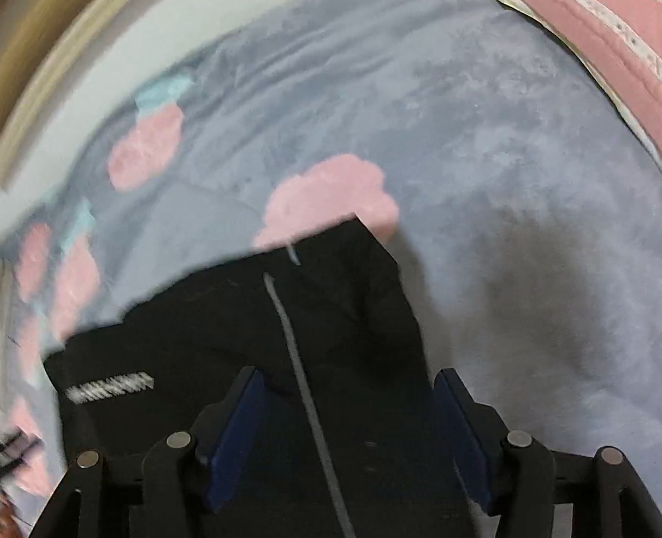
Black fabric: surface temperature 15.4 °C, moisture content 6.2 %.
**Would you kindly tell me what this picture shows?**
It shows a robotic-style gripper positioned over a black piece of fabric lying on a grey-blue patterned cloth.

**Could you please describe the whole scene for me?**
A black piece of fabric, which looks like a folded garment with a pale stripe and a small whitish patterned patch, lies on a grey-blue cloth printed with pink and light teal shapes. Two dark gripper fingers with blue inner pads reach in from the bottom of the view. A pink fabric item with a pale edge is partly visible in the upper right corner.

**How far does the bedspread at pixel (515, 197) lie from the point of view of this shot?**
About 0.259m.

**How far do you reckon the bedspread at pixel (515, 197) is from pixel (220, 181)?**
About 0.359m.

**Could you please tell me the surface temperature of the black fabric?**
The surface temperature of the black fabric is 15.4 °C.

